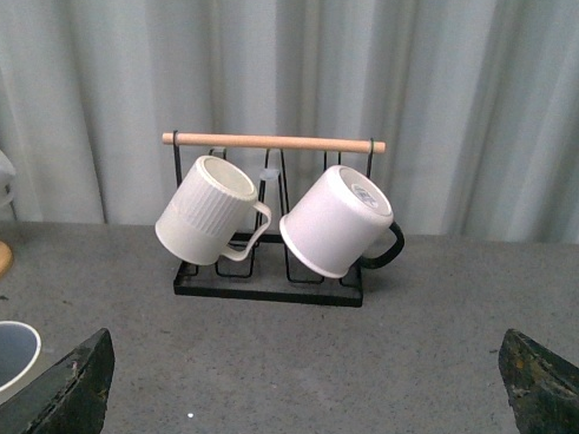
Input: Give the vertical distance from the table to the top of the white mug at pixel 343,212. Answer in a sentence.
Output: It reaches 16.2 centimeters.
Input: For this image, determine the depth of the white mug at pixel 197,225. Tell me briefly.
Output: Around 49.4 centimeters.
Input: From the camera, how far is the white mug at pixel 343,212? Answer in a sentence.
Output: The camera is 45.9 centimeters from the white mug at pixel 343,212.
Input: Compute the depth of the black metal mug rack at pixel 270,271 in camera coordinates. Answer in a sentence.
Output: It's 60.5 centimeters away.
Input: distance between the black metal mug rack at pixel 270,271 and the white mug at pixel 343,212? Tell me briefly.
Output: Just about 17.5 centimeters.
